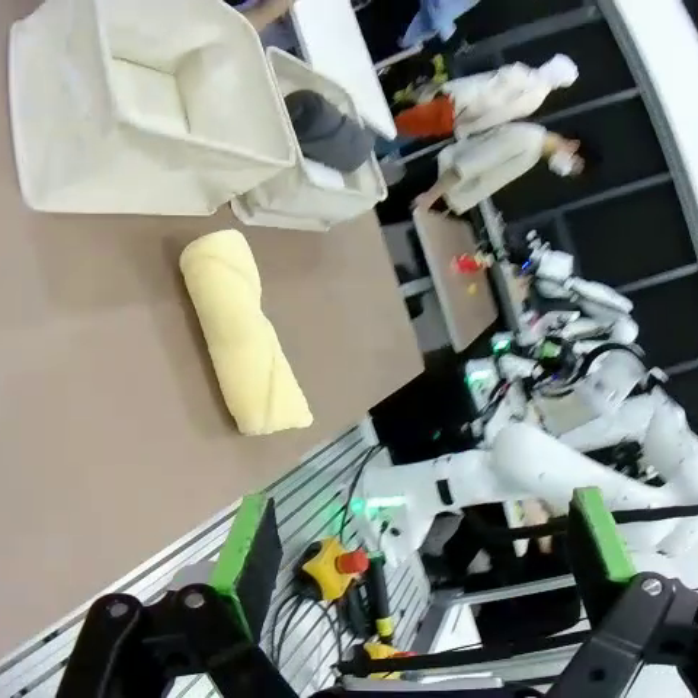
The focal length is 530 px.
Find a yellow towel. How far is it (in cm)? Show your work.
Position in the image: (245, 351)
Opposite edges: (204, 235), (276, 430)
Size in the image = sqrt((276 - 204)^2 + (430 - 235)^2) = 208 px
Real size: about 21.0 cm
Distance from the camera = focal length * real size / size in the image = 530 * 21.0 / 208 = 53.5 cm
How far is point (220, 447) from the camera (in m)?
0.51
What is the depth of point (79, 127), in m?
0.33
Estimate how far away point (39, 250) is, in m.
0.35
